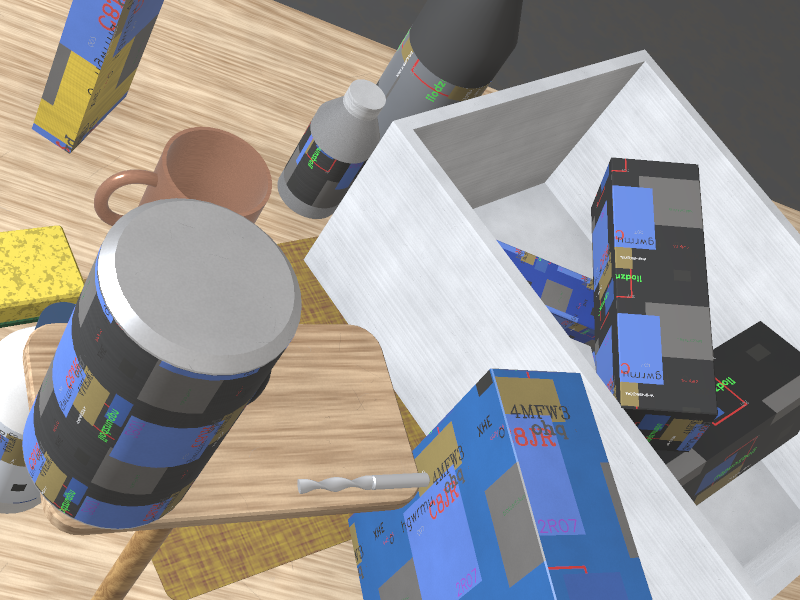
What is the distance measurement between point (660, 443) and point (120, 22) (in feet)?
1.54

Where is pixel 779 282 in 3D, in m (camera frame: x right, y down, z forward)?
(0.311, -0.014, 1.011)

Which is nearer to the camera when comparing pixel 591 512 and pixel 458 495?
pixel 591 512

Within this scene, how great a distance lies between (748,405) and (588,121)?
0.30 metres

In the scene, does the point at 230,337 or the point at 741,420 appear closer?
the point at 230,337

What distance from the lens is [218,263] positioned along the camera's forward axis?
0.39 m

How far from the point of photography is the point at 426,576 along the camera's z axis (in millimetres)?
761

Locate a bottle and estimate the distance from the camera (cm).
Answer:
(332, 151), 95.1 cm

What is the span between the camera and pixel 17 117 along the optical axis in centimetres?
93.9

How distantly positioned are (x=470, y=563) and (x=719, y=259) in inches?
17.46

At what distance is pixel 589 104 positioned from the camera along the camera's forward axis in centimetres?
104.8

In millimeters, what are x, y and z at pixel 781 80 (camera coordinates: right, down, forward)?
(839, -483, 2711)

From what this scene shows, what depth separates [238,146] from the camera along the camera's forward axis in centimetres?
90.2

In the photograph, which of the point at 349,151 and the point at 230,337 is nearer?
the point at 230,337

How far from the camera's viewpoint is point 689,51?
261.3cm

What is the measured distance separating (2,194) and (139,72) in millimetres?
184

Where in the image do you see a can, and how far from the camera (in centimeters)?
[158, 360], 36.5 centimeters

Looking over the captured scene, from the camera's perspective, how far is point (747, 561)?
1.00 meters

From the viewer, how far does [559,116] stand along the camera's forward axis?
3.371 feet
